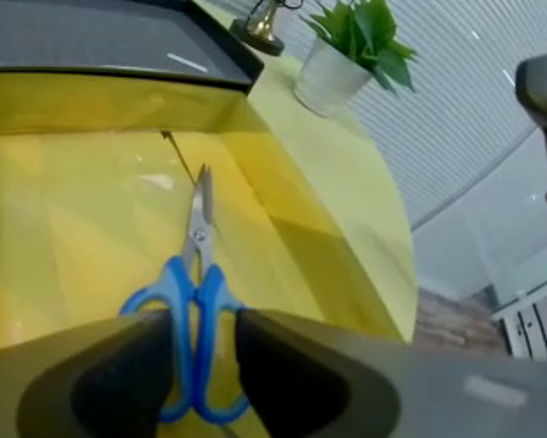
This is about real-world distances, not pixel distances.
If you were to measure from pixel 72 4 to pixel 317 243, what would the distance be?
0.28 m

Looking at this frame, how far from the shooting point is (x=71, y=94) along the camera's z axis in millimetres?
113

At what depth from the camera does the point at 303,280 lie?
0.634 feet

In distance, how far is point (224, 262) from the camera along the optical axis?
163 mm

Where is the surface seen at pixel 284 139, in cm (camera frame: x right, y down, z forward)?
(1.5, -9.2, 30.7)

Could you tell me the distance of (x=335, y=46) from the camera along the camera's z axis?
1.123 feet

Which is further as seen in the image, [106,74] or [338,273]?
[338,273]

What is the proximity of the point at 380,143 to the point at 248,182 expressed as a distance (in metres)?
0.94

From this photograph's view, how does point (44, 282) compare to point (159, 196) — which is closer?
point (44, 282)

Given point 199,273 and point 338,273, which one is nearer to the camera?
point 199,273

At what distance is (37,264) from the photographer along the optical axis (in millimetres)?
97

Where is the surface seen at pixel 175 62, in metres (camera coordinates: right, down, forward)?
(-0.066, -0.112, 0.159)

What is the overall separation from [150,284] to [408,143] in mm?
1101

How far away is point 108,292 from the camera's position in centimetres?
11.4

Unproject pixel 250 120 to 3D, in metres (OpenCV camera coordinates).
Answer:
(-0.016, -0.077, 0.199)

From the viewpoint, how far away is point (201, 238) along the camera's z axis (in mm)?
157

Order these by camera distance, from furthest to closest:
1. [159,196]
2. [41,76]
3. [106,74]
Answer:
[159,196] → [106,74] → [41,76]

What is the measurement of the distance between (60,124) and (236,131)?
0.14 m

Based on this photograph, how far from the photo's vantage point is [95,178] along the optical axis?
0.14 meters

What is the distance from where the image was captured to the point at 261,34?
0.48 metres

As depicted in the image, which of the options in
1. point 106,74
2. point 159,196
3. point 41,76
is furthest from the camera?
point 159,196

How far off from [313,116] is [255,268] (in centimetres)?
30.3

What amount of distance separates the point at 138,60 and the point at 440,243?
5.735ft
